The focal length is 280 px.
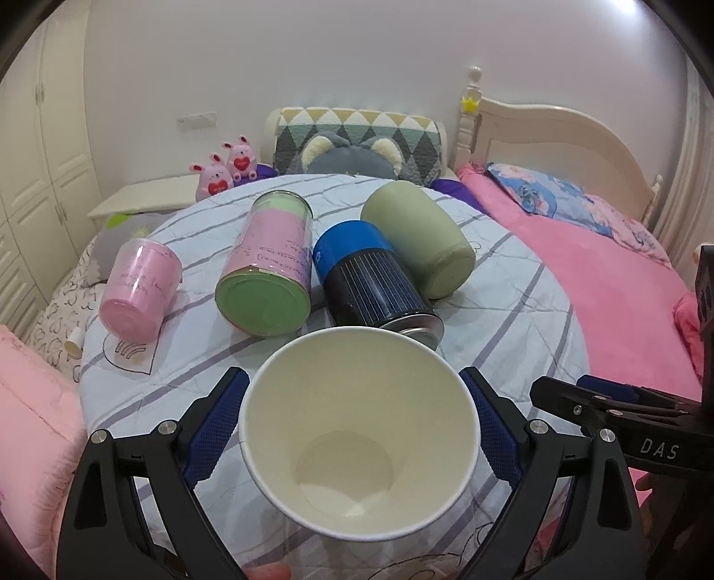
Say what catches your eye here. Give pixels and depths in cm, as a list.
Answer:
- blue-topped can (375, 281): 16.6 cm
- white paper cup (357, 442): 12.9 cm
- pink cup (139, 286): 15.9 cm
- green-bottomed jar (268, 272): 16.1 cm
- sage cup (420, 241): 21.6 cm
- striped quilt (513, 312): 23.0 cm

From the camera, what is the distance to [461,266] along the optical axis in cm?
21.7

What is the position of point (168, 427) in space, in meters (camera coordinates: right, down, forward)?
(-0.057, 0.042, 0.065)

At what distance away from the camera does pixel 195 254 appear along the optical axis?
0.268 meters

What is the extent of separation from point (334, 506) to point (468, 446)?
0.077 meters

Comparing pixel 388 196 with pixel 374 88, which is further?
pixel 374 88

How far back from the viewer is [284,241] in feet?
0.625

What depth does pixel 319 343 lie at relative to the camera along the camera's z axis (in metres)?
0.098

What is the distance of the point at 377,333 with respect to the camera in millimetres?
100

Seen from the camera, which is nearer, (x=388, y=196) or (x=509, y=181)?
(x=388, y=196)

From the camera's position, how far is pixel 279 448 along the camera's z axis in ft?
0.313

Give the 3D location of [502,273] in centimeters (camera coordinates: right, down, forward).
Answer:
(17.0, -2.2, 27.6)

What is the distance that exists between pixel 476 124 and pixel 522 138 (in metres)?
0.252

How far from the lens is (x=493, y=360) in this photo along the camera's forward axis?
189 millimetres

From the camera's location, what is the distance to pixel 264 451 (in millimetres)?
78

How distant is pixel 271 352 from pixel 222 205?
0.280 meters

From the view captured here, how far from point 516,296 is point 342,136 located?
0.916m

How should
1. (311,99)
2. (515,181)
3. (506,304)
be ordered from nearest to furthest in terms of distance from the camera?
1. (506,304)
2. (515,181)
3. (311,99)
